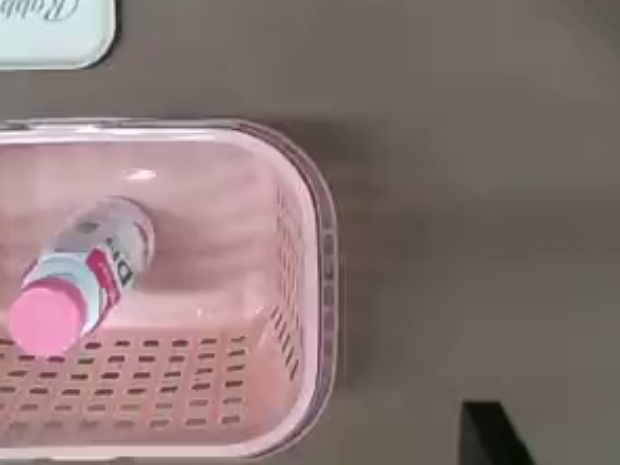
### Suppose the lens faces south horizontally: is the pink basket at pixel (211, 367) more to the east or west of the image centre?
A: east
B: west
A: east

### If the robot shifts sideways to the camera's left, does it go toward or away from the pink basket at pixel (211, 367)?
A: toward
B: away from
A: toward

